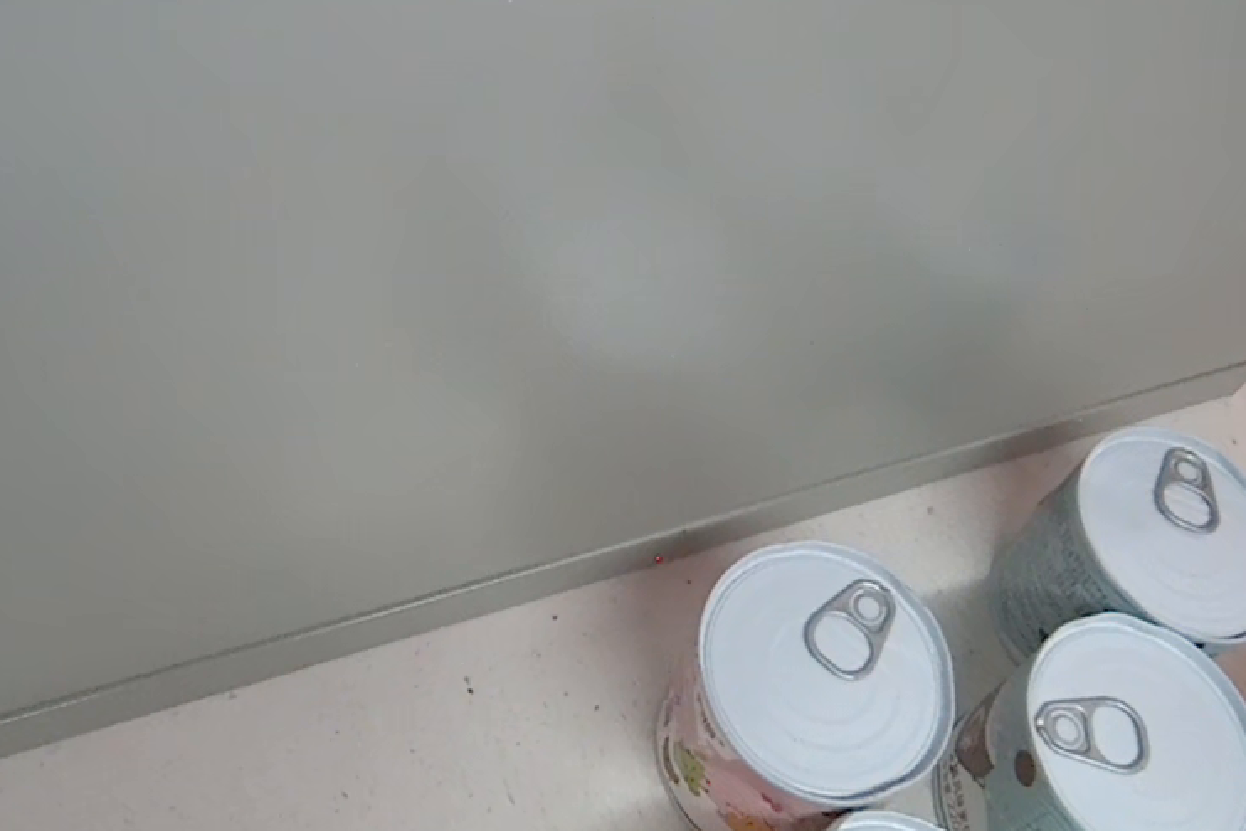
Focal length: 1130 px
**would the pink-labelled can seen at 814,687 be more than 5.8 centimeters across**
yep

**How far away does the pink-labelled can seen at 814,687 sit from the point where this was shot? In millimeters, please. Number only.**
314

